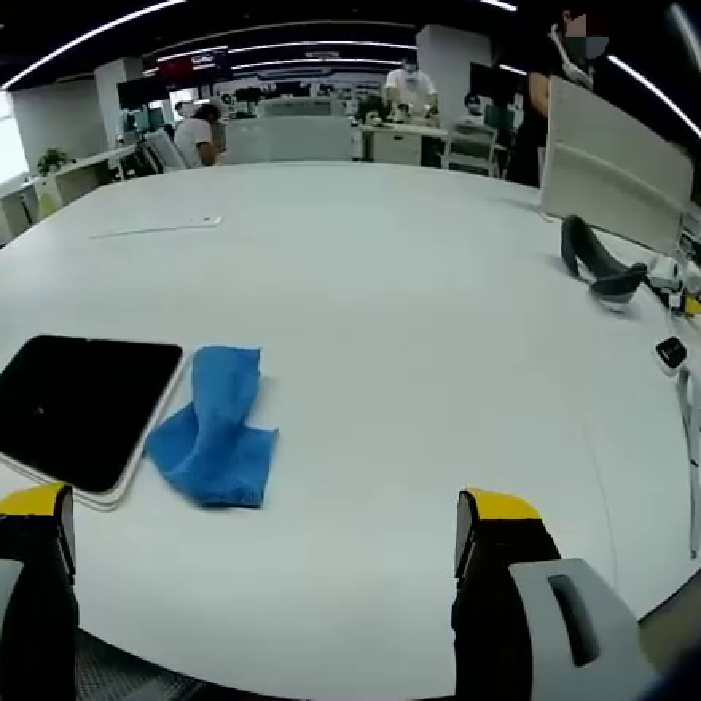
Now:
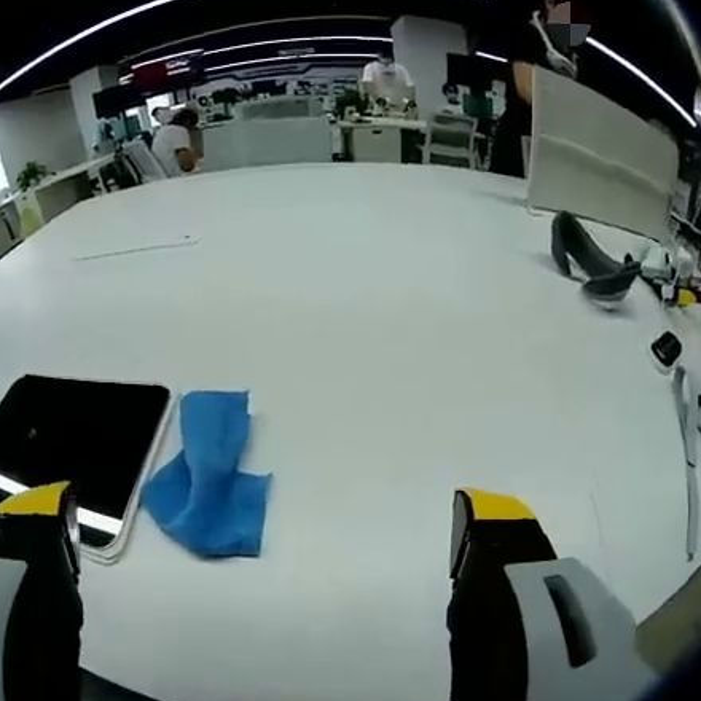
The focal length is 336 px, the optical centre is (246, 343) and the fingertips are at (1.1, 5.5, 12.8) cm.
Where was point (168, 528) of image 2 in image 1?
[170, 475]
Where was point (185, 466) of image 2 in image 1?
[193, 415]
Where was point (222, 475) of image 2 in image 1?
[229, 427]
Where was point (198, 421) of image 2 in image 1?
[210, 374]
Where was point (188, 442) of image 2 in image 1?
[198, 393]
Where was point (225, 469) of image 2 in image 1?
[232, 420]
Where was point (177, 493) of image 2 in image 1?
[183, 441]
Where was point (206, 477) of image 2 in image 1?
[213, 427]
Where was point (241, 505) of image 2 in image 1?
[245, 457]
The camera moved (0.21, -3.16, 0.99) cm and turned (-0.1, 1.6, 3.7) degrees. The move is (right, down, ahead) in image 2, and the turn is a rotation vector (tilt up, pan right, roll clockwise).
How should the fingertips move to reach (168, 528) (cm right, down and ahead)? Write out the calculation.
Match in image 1: (170, 475)
Lens distortion: too large to triangulate
Estimated depth ~ 19.2 cm
Right of the camera ~ -5.2 cm
Down from the camera ~ 12.1 cm
From the fingertips = (right, down, depth) - fingertips = (-5.2, 12.1, 19.2) - (1.1, 5.5, 12.8) = (-6.3, 6.6, 6.4) cm
If I closed now, would that point be between the fingertips? no
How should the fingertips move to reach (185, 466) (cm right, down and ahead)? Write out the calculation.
Match in image 1: (193, 415)
Lens distortion: too large to triangulate
Estimated depth ~ 22.4 cm
Right of the camera ~ -4.3 cm
Down from the camera ~ 8.7 cm
From the fingertips = (right, down, depth) - fingertips = (-4.3, 8.7, 22.4) - (1.1, 5.5, 12.8) = (-5.4, 3.2, 9.6) cm
If I closed now, would that point be between the fingertips? no
